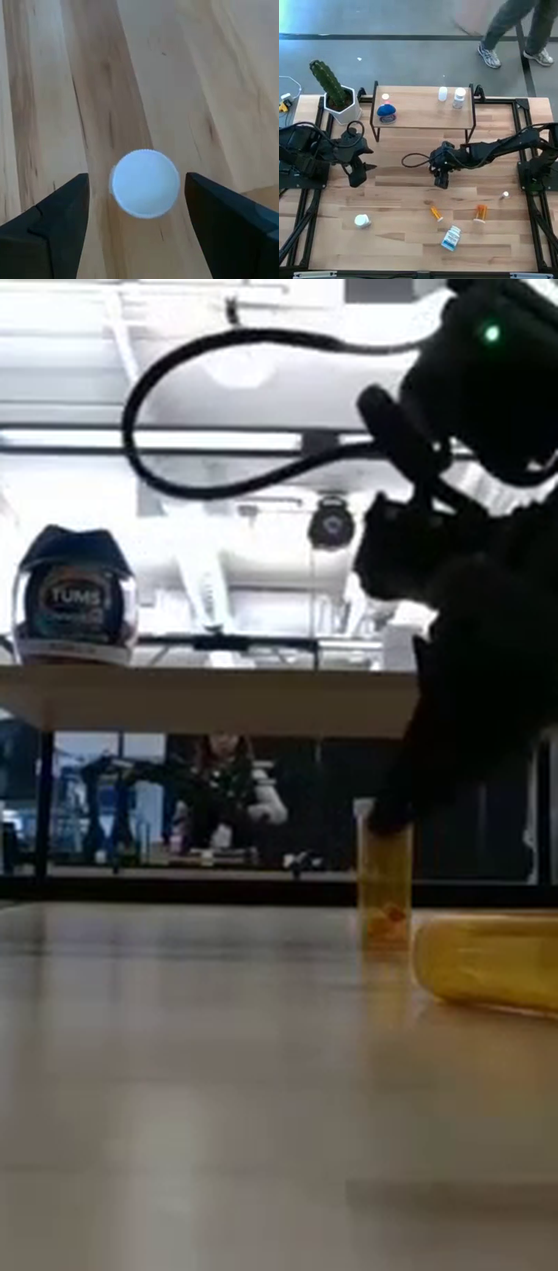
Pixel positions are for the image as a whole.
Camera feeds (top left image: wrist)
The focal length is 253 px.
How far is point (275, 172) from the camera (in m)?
0.159
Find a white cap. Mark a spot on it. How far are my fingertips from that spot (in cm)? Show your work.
Where the fingertips would meet: pixel (141, 183), depth ≈ 10.9 cm
White cap: pixel (145, 184), depth ≈ 9.8 cm
Forward = object depth - fingertip depth = 9.8 - 10.9 = -1.1 cm
Right of the fingertips ≈ 0.0 cm
Down from the fingertips ≈ -0.2 cm
Total distance = sqrt(forward^2 + right^2 + down^2) = sqrt((-1.1)^2 + 0.0^2 + (-0.2)^2) = 1.1 cm
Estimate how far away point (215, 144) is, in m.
0.163
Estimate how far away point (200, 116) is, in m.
0.168
